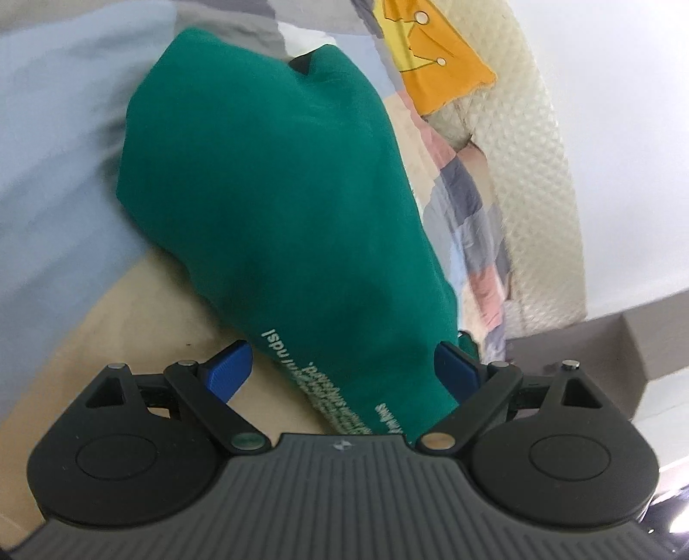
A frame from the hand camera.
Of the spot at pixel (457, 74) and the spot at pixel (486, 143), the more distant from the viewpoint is the spot at pixel (486, 143).
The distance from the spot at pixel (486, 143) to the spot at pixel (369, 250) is 44.7 inches.
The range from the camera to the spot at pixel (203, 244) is 4.9 inches.
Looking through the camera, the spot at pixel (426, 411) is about 6.7 inches away.
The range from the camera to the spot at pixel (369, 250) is 5.3 inches.
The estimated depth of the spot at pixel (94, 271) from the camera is 4.4 inches.
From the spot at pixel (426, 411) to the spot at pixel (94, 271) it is 7.4 inches.
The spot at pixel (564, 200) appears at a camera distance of 41.5 inches.
